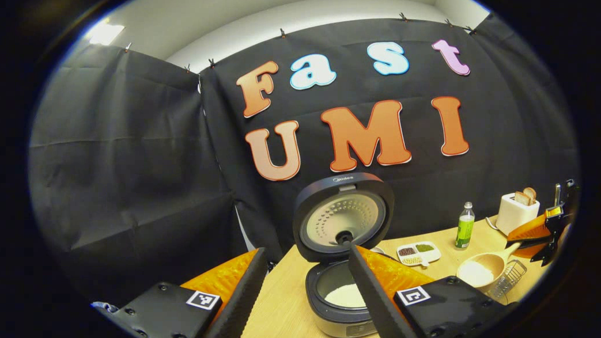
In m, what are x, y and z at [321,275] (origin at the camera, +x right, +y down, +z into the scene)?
(0.048, 0.279, 0.357)

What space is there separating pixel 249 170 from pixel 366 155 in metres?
0.668

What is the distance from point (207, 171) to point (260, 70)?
29.28 inches

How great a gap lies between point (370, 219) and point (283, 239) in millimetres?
849

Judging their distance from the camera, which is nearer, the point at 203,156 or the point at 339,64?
the point at 339,64

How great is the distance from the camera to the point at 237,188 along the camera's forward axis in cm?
109.2

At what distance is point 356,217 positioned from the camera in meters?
0.390

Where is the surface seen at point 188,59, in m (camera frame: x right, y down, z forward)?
(-1.019, -1.141, 1.150)

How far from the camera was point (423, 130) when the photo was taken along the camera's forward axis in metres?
0.643

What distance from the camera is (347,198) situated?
35.6 cm

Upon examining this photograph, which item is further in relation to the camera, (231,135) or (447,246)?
(231,135)

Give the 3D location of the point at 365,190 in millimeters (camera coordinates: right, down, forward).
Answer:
(126, 48, 337)

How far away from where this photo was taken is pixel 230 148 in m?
1.061

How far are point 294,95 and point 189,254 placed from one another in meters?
1.042

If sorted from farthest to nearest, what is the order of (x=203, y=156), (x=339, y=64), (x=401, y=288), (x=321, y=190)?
(x=203, y=156), (x=339, y=64), (x=321, y=190), (x=401, y=288)

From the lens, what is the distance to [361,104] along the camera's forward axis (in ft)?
2.421

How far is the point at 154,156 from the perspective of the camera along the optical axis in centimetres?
66.7

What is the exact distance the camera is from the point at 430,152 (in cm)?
64.4

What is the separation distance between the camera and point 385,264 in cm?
10.2

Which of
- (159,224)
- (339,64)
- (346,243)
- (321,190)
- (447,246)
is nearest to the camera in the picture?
(321,190)

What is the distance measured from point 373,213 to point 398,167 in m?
0.428

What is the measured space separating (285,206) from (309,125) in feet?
1.667

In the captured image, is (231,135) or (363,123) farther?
(231,135)
